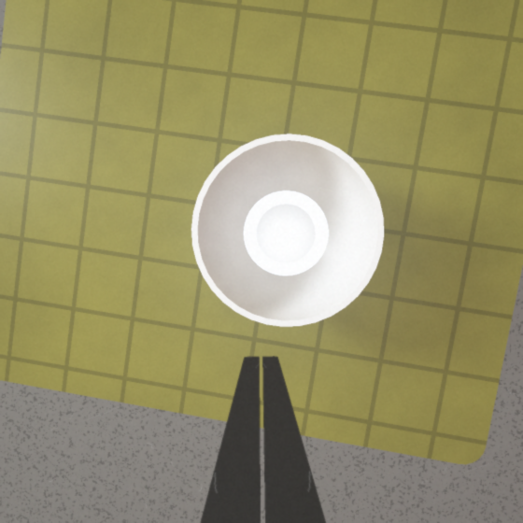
[INFO] gripper translation to the spot at (x=498, y=111): Right 0.141 metres / up 0.053 metres / forward 0.154 metres
[INFO] end effector tip to the bowl at (x=288, y=230) distance: 0.134 metres
[INFO] left or right from the fingertips to the spot at (x=19, y=445): Left
[INFO] the spot at (x=19, y=445) along-axis offset from fingertips: 0.092 metres
[INFO] the spot at (x=248, y=294) forward offset from the jaw tips along the gripper's axis: 0.102 metres
[INFO] lateral correction for the spot at (x=248, y=294): Left 0.006 metres
